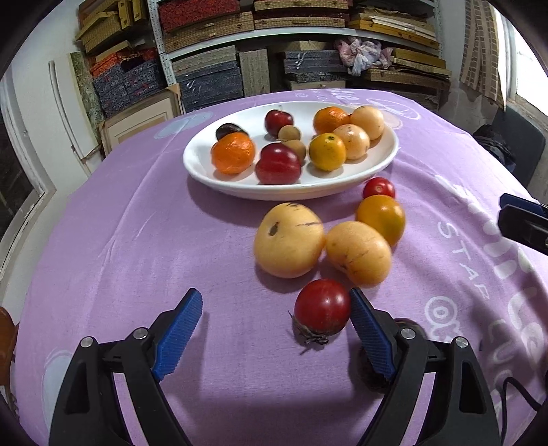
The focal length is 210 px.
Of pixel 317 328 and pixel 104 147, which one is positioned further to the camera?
pixel 104 147

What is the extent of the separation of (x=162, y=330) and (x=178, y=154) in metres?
0.315

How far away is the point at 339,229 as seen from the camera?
0.389ft

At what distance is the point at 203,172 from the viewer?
0.711 feet

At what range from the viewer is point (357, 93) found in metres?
0.494

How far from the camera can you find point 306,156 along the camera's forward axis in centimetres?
22.8

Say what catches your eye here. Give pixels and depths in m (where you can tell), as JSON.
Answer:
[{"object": "small red tomato", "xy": [378, 188], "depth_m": 0.152}, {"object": "white plate", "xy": [205, 171]}, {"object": "orange tomato", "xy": [382, 218], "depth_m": 0.124}, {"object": "dark red tomato", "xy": [322, 306], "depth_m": 0.099}]

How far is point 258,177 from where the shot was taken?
0.179 metres

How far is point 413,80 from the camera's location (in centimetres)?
86.8

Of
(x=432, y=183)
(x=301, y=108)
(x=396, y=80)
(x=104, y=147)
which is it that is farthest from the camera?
(x=104, y=147)

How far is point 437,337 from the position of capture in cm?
9.5

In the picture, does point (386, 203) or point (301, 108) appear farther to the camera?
point (301, 108)

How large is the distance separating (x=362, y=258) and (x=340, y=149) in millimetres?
119

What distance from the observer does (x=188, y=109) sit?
110.8 cm

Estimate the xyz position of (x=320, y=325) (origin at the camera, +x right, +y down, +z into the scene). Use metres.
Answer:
(0.023, 0.046, 0.098)

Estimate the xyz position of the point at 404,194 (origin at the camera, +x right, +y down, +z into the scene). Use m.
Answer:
(0.130, -0.039, 0.180)

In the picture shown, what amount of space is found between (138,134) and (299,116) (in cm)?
53.9

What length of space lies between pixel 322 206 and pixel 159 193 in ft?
0.661
